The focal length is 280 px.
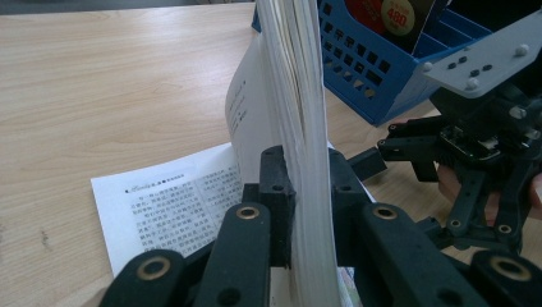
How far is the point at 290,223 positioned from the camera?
3.25 inches

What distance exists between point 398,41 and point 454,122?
0.16 m

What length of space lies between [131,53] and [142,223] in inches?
8.74

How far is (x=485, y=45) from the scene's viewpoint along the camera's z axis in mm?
179

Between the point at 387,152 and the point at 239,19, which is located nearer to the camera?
the point at 387,152

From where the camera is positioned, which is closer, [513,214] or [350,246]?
[350,246]

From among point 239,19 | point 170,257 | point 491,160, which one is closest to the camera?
point 170,257

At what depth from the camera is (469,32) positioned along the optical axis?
419 mm

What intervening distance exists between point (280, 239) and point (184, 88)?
0.845 ft

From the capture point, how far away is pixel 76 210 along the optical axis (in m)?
0.19

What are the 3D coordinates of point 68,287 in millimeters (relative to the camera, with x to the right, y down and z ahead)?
(-118, 77, 160)

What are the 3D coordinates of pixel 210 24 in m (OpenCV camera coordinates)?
(-0.091, -0.191, 0.411)

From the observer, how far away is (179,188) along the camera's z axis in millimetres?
219

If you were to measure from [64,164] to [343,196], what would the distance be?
222 millimetres

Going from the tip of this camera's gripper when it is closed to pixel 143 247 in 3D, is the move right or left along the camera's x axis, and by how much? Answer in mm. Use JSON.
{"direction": "left", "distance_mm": 95}

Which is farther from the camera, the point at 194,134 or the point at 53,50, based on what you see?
the point at 53,50

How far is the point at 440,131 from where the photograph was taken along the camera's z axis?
239 mm

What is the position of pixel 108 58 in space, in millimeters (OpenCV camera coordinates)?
(-182, -106, 306)

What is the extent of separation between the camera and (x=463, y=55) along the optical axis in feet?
0.61

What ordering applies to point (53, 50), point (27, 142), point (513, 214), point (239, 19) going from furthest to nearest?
1. point (239, 19)
2. point (53, 50)
3. point (27, 142)
4. point (513, 214)

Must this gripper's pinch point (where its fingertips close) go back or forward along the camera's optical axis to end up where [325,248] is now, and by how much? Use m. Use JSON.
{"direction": "back", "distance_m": 0.035}

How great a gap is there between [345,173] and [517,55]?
153mm

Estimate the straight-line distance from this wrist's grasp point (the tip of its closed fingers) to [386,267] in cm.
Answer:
5.9

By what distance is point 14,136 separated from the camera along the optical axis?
216mm

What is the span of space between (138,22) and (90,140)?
21.9 centimetres

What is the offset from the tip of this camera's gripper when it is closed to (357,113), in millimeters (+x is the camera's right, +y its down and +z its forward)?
(97, -58, 230)

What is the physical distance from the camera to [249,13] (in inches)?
18.39
